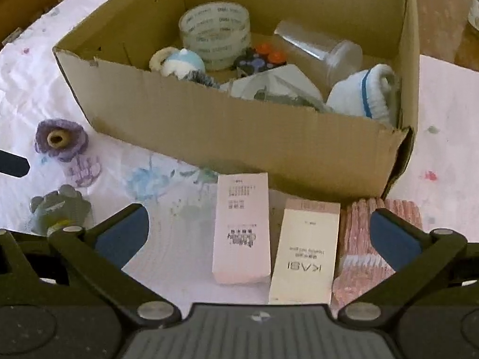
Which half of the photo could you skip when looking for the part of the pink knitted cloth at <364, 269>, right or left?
Left.
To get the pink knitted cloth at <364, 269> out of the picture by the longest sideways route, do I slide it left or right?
Left.
